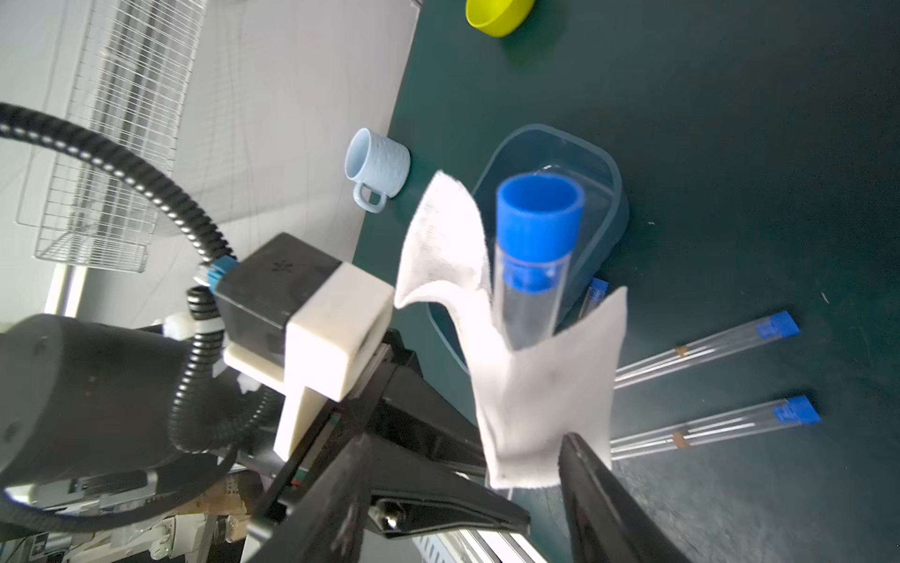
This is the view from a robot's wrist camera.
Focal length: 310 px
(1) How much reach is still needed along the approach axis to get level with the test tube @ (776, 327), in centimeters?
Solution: 12.9 centimeters.
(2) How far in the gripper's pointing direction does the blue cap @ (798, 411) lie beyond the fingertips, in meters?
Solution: 0.093 meters.
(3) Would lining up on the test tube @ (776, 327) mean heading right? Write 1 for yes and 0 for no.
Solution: 1
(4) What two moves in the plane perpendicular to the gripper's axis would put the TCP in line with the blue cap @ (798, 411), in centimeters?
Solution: Right 22.6 centimeters; down 8.6 centimeters.
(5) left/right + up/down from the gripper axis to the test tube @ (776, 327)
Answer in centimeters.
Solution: Right 22.5 centimeters; down 4.6 centimeters.
